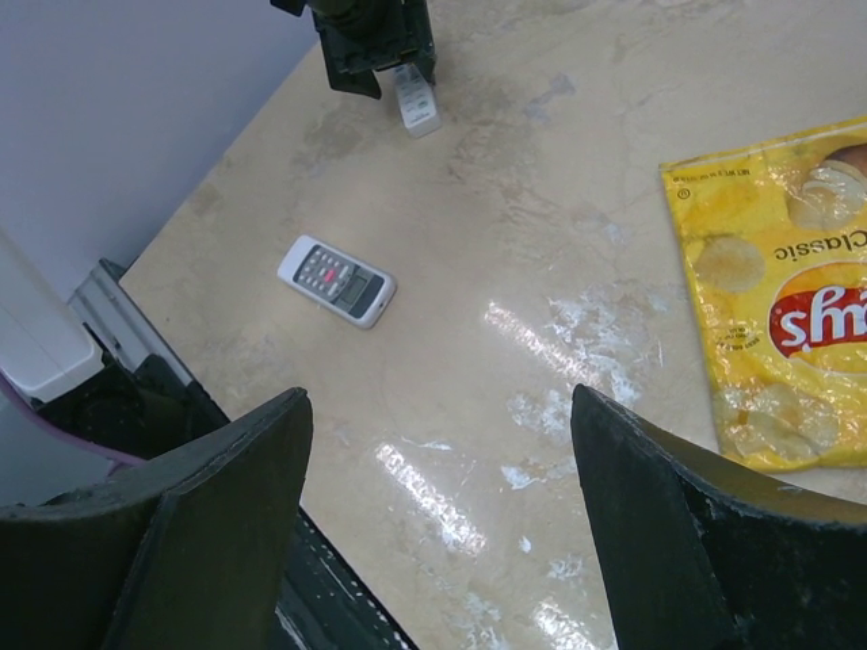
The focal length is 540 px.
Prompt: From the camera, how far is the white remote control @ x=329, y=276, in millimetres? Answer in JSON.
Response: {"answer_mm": 513}

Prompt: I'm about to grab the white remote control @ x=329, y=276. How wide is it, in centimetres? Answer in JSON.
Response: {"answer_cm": 5.4}

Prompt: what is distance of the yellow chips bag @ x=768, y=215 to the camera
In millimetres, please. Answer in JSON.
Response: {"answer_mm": 384}

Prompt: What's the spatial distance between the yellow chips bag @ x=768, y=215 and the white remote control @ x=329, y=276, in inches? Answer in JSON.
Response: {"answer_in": 14.6}

